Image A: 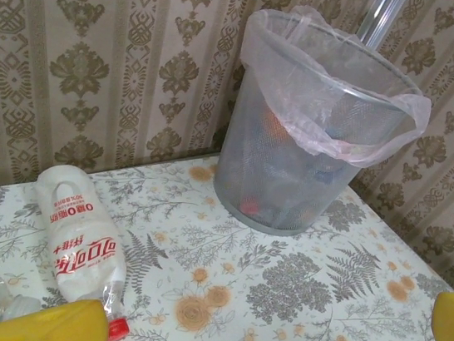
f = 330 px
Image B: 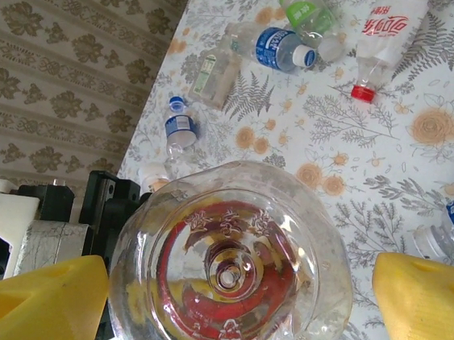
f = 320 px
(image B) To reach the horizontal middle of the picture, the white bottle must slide left.
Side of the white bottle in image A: left.
